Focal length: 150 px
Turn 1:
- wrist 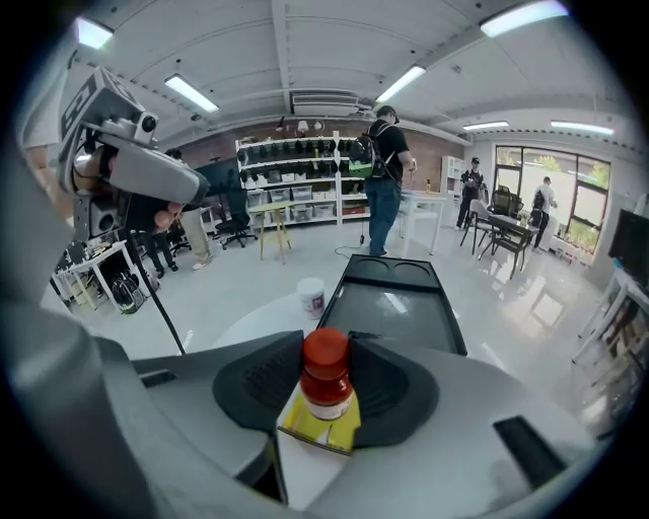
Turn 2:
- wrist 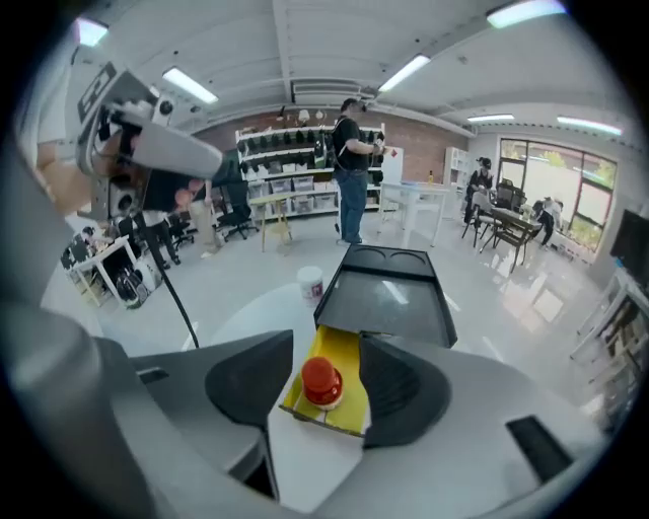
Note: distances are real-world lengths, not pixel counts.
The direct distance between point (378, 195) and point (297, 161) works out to 2.0 m.
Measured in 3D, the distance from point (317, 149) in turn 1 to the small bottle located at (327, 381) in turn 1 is 3.5 m.
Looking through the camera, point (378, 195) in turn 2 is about 3.5 m away.
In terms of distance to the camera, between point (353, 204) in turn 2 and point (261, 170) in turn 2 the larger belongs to point (261, 170) in turn 2.
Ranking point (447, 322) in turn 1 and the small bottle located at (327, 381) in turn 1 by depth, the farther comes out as point (447, 322) in turn 1.
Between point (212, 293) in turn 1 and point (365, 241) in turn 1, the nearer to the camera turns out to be point (212, 293) in turn 1.
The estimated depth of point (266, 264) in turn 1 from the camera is 2.1 m.
